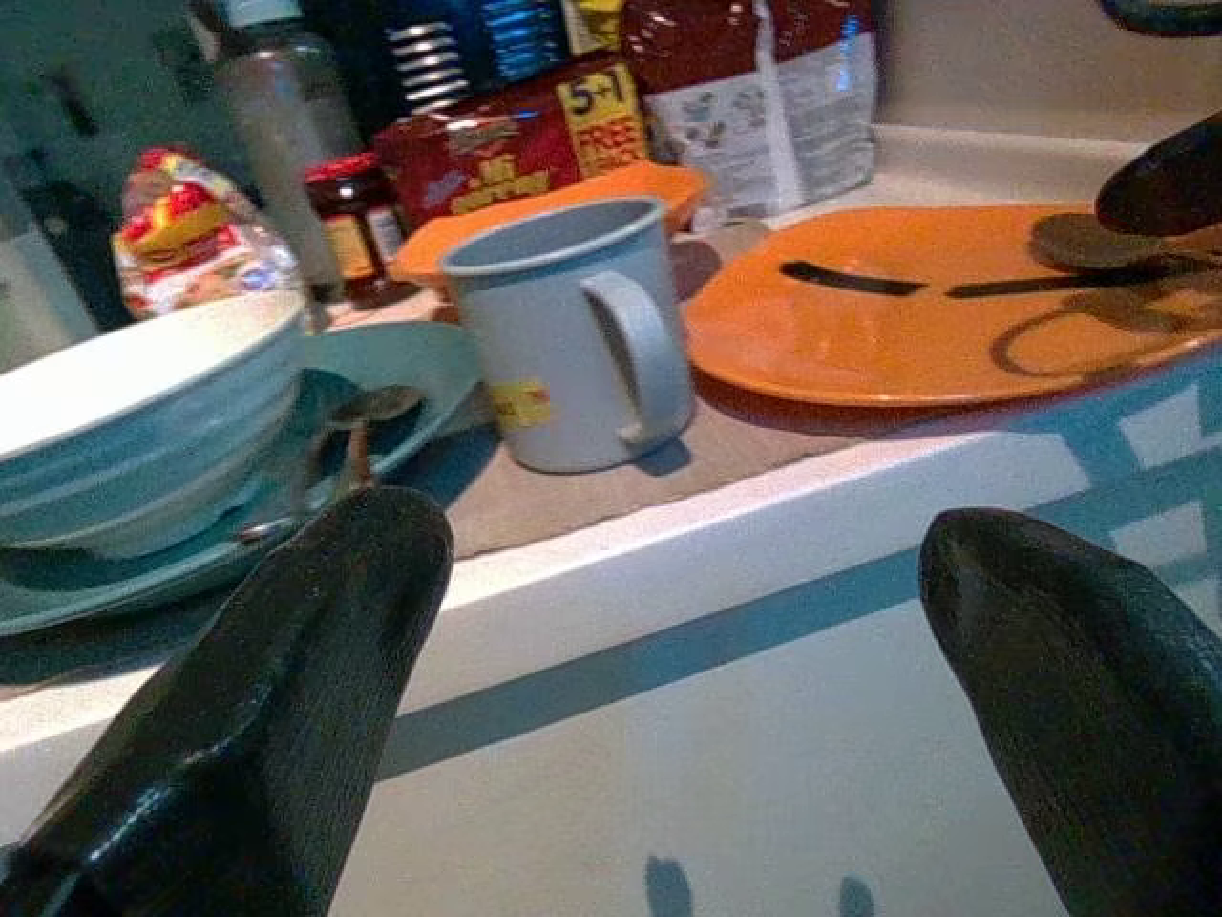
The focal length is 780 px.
Prompt: How wide do my fingers need to spread to hold the mug located at (569, 335)?
Response: around 0.070m

Prompt: What is the distance between the camera and the mug located at (569, 335)?
Response: around 0.245m

